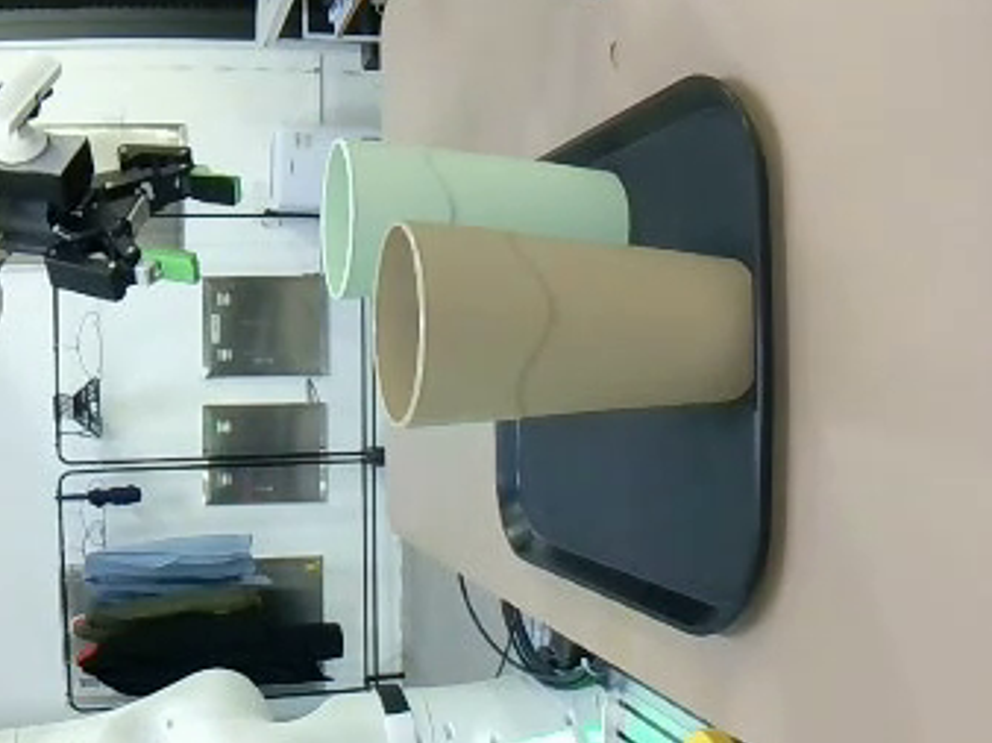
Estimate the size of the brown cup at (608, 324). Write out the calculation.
True size ≈ 16.7 cm
Edge pixels: (374, 324), (752, 324)
Size in pixels = 752 - 374 = 378 px
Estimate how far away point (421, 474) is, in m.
1.029
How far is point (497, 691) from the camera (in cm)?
100.7
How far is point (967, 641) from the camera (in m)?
0.323
